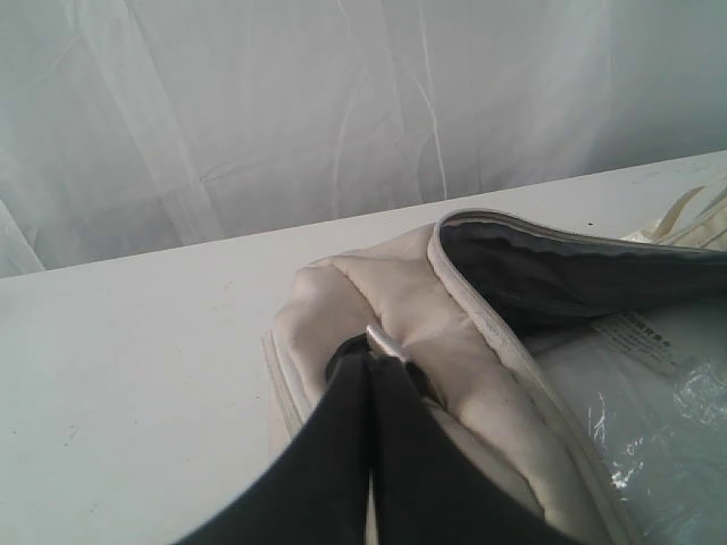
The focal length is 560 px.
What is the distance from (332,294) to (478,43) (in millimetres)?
563

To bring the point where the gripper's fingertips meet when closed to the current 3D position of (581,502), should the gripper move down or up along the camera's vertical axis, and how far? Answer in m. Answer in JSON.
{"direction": "down", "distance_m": 0.034}

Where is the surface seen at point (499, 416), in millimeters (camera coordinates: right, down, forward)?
(42, 52, 172)

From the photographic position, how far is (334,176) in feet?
2.546

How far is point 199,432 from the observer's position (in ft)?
1.476

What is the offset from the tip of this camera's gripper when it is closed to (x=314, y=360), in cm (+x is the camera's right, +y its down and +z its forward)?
(-2.0, 1.1, 9.4)

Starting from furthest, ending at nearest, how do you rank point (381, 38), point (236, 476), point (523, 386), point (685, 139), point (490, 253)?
point (685, 139)
point (381, 38)
point (236, 476)
point (490, 253)
point (523, 386)

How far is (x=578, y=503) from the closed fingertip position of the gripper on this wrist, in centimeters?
6.8

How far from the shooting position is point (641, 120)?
0.776 metres

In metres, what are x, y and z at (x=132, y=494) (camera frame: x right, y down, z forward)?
(-0.166, 0.178, 0.407)

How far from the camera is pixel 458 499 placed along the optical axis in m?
0.068

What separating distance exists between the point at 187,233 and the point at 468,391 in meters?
0.665

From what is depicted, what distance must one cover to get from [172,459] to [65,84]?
1.548 feet

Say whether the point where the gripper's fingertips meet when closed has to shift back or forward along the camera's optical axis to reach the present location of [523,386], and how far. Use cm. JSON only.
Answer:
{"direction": "forward", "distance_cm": 7.0}

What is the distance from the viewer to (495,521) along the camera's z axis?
63 mm

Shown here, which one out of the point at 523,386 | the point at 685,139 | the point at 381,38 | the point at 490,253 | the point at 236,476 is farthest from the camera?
the point at 685,139

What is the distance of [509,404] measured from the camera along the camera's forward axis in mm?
176

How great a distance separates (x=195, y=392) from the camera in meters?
0.492

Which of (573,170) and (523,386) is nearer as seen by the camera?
(523,386)

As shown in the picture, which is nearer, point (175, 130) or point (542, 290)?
point (542, 290)

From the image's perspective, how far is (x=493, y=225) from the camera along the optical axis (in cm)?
30.9

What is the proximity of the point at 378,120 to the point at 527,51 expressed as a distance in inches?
8.23

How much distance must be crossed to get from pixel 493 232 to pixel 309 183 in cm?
49.5

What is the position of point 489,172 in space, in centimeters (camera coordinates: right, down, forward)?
(18.3, -10.9, 80.9)

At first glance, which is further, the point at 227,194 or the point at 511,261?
the point at 227,194

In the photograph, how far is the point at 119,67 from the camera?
65.8cm

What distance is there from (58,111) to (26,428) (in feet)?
1.259
